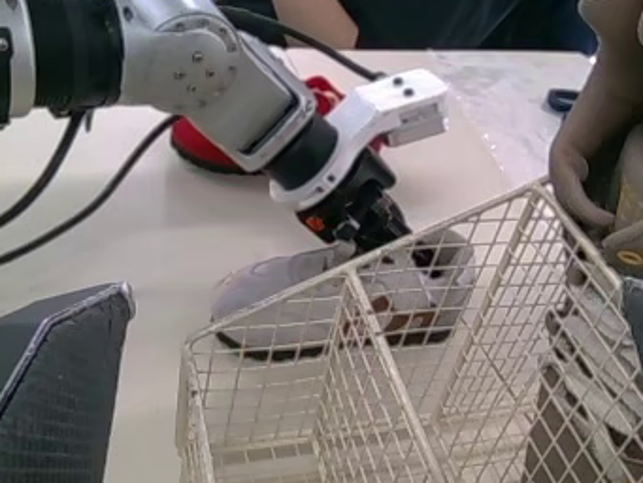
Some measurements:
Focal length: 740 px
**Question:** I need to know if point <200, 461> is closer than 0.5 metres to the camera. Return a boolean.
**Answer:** true

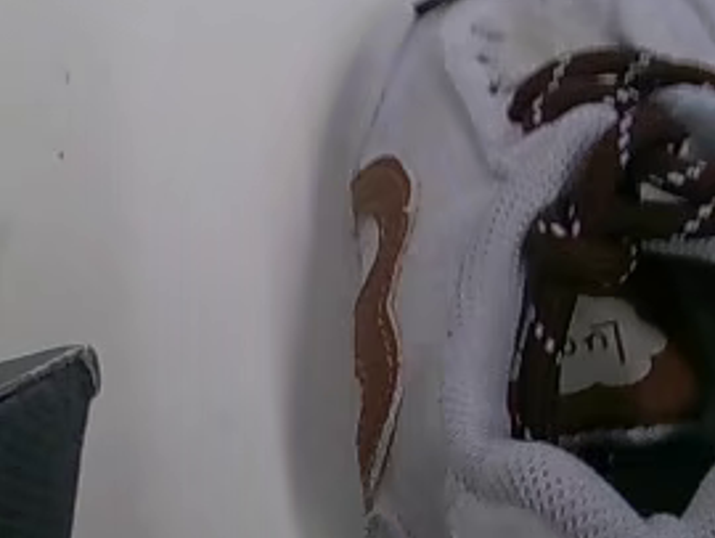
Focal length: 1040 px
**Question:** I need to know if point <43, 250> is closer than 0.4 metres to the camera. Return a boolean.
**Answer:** true

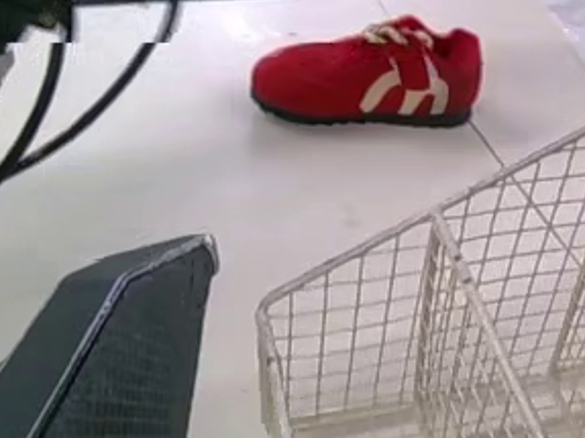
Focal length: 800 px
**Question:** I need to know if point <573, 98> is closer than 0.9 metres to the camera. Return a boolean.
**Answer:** true

